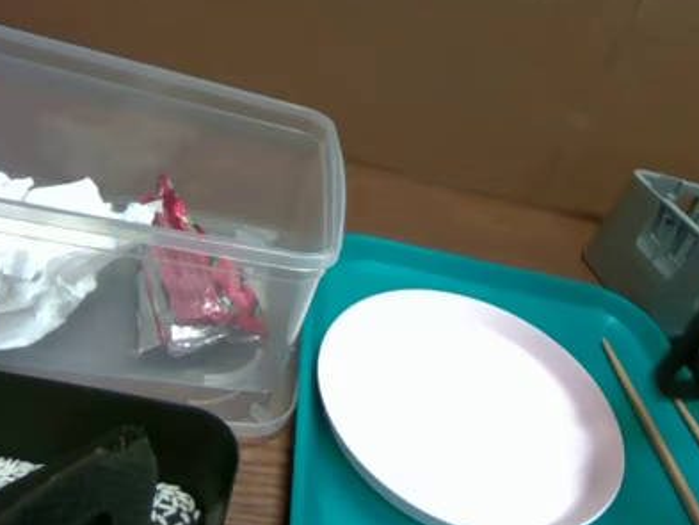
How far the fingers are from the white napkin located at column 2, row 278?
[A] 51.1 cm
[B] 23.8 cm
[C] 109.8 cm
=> [B] 23.8 cm
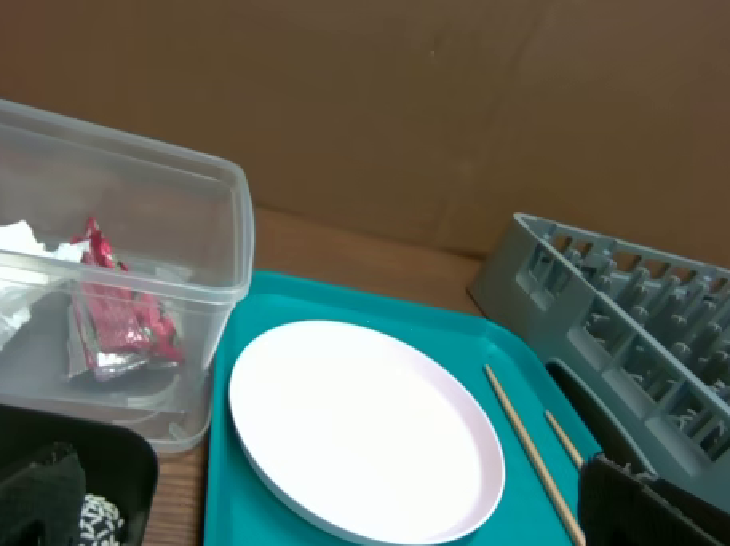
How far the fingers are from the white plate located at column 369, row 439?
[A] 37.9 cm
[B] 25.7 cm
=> [B] 25.7 cm
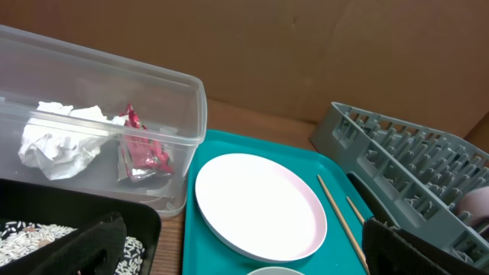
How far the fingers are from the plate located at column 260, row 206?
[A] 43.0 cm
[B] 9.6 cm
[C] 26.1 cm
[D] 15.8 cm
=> [C] 26.1 cm
